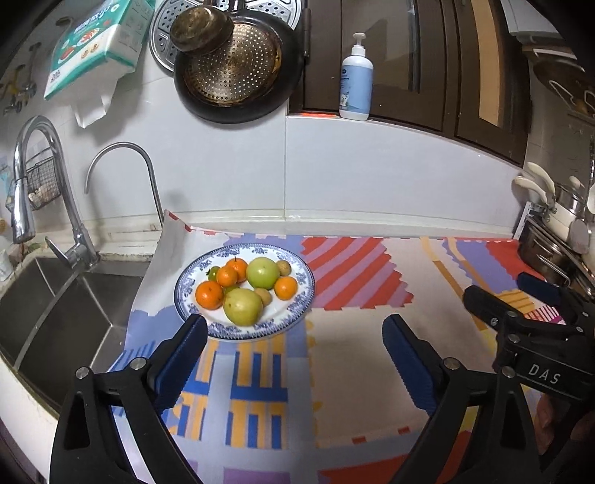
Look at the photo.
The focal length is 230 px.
[request] How far does the camera sit from the surface at (428, 93)?
[A] 1236 mm
[B] 194 mm
[C] 360 mm
[D] 667 mm
[reply] C
[request] How far does the surface at (341, 312) lie from the point of view of this shot?
[A] 557 mm
[B] 315 mm
[C] 100 mm
[D] 178 mm
[reply] B
[request] Is it the surface at (199, 107) or the surface at (269, 189) that's closer to the camera?
[A] the surface at (199, 107)
[B] the surface at (269, 189)
[reply] A
